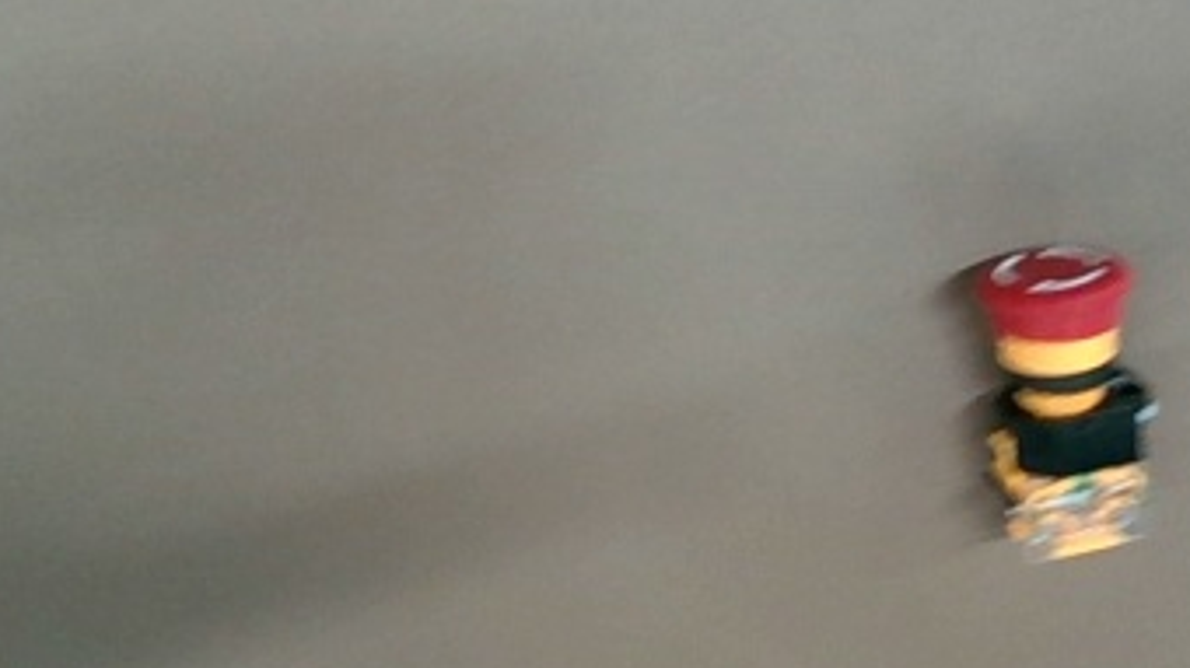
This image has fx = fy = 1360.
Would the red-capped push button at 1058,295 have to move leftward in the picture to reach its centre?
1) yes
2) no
1
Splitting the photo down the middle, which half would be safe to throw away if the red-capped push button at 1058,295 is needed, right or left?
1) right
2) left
2
